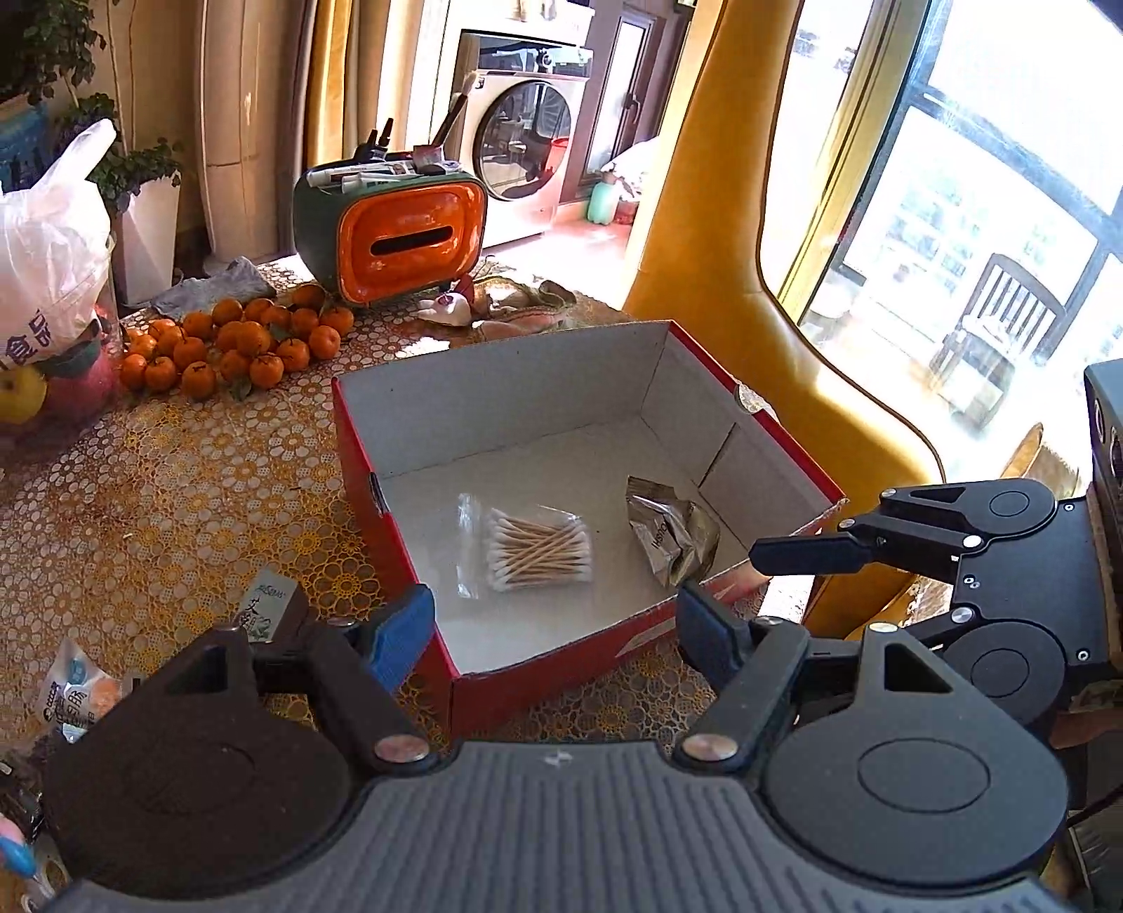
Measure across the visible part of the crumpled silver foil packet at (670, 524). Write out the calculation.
Physical size: about 5.5 cm
Endpoints: (638, 540), (704, 508)
Size in the image = sqrt((704 - 638)^2 + (540 - 508)^2) = 73 px
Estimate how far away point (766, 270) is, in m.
0.725
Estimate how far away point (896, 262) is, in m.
1.854
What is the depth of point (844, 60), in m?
0.598
